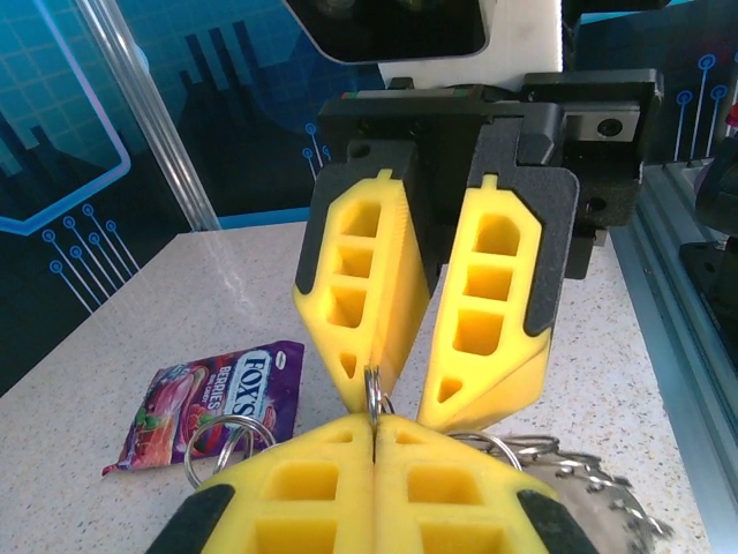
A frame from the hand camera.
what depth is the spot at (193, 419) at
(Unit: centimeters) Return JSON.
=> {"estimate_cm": 39.0}
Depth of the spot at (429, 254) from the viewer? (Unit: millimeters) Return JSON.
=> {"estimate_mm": 153}
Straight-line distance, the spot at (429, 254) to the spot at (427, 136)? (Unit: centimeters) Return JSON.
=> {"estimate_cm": 4.1}
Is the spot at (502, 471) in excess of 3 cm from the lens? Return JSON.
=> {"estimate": true}
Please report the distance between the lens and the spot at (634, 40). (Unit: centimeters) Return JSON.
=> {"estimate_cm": 53.7}
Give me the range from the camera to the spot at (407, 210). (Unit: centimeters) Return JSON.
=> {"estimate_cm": 12.4}
